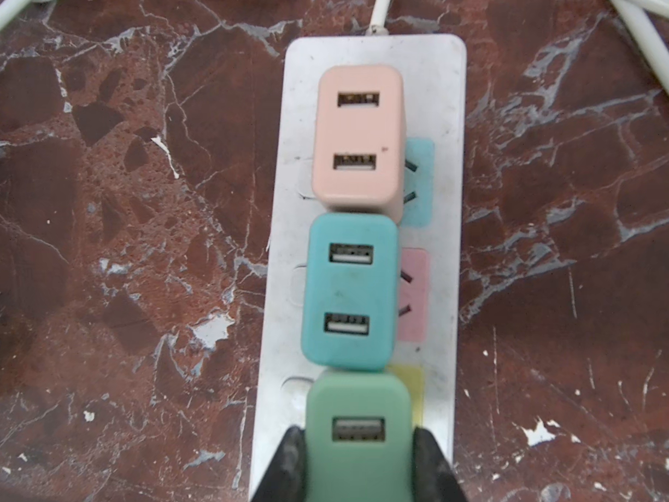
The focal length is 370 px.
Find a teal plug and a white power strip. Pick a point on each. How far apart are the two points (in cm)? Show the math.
Teal plug: at (354, 241), depth: about 10.4 cm
White power strip: at (427, 59), depth: about 15.4 cm
Difference in the image plane: about 7.6 cm
Depth difference = 15.4 - 10.4 = 5.0 cm
Straight-line distance = sqrt(difference in the image plane^2 + depth difference^2) = sqrt(7.6^2 + 5.0^2) = 9.1 cm
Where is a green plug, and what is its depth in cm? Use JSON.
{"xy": [358, 405], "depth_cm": 8.8}
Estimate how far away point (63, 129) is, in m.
0.212
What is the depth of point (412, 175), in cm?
15.0
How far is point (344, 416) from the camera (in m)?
0.088
